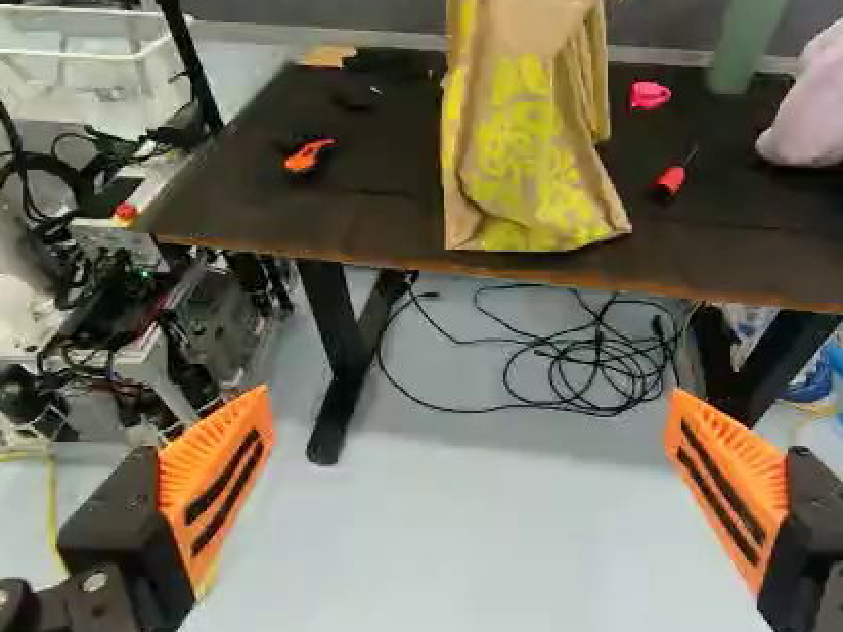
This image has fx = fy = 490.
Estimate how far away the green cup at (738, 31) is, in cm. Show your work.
True size ≈ 8.4 cm
Edge pixels: (721, 27), (770, 41)
Size in pixels = √((770 - 721)² + (41 - 27)²) = 51 px
Distance = focal length · true size / size in pixels = 490 · 8.4 / 51 = 80.7 cm
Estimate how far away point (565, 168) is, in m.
0.513
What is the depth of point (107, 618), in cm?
9.8
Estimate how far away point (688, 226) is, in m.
0.596
